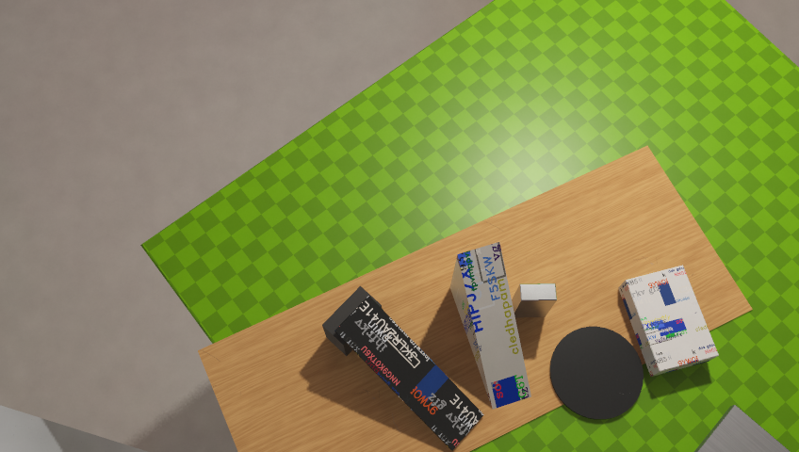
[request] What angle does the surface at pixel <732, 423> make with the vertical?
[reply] 90°.
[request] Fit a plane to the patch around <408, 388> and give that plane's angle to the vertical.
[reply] 68°.
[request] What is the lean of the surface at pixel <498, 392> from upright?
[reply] 50°.
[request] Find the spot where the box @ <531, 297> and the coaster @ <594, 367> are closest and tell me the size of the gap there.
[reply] 3.1 centimetres.
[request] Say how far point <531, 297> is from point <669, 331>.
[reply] 16.1 centimetres.
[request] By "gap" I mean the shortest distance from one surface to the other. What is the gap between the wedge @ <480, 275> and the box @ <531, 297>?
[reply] 1.0 centimetres.
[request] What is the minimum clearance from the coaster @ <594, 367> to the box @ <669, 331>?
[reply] 0.5 centimetres.
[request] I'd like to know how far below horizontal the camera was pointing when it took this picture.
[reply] 70°.
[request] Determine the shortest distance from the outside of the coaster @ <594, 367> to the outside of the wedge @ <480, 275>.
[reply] 2.6 centimetres.
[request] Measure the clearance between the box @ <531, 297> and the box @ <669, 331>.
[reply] 8.7 centimetres.
